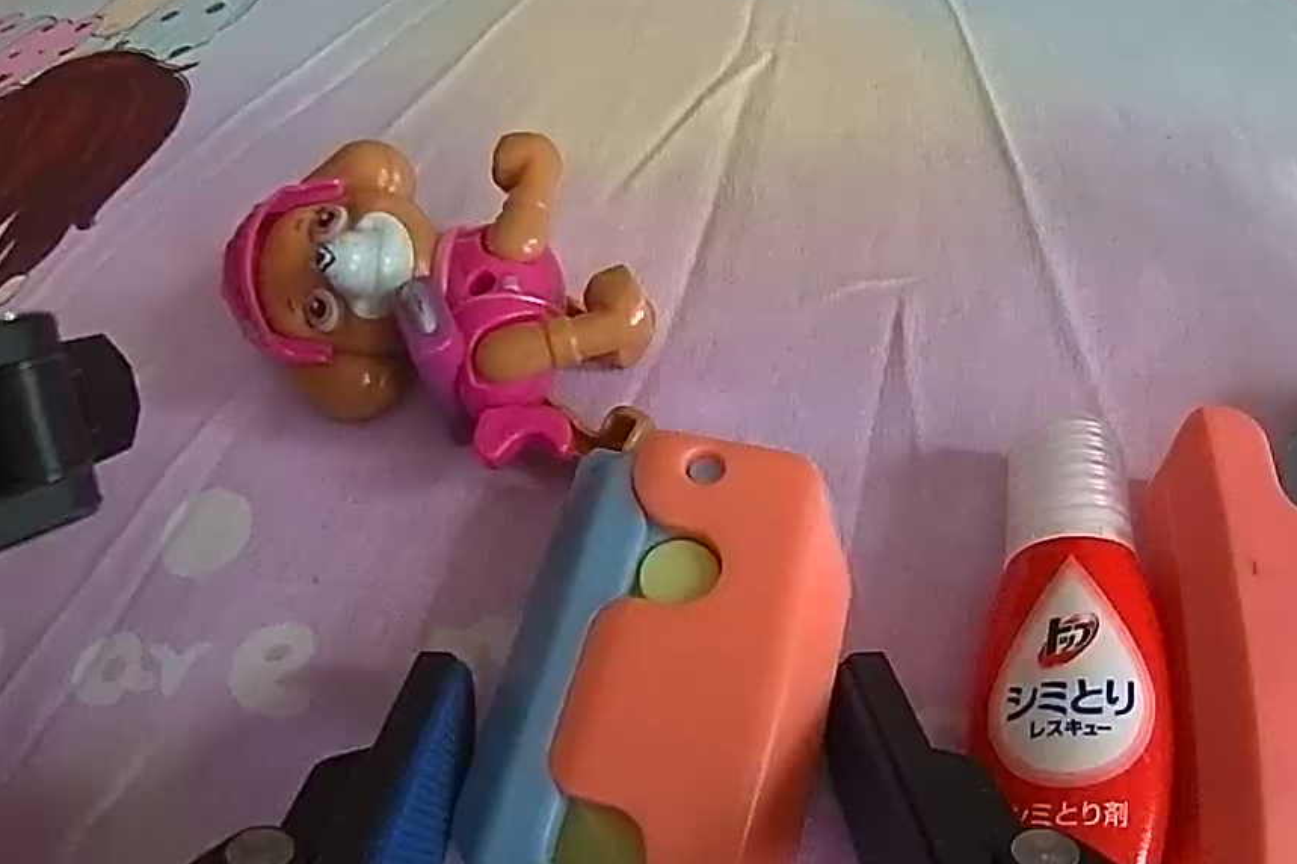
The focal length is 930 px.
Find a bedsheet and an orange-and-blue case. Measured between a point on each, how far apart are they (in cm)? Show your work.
Bedsheet: at (852, 153), depth ≈ 18.6 cm
Orange-and-blue case: at (671, 712), depth ≈ 9.9 cm
Gap across the image ≈ 9.9 cm
Depth gap = 18.6 − 9.9 = 8.7 cm
Distance = √(gap across the image² + depth gap²) = √(9.9² + 8.7²) = 13.2 cm
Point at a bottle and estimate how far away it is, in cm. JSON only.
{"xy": [1078, 697], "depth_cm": 10.0}
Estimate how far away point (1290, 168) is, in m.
0.17
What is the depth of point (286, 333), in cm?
15.3
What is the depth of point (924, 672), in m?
0.12
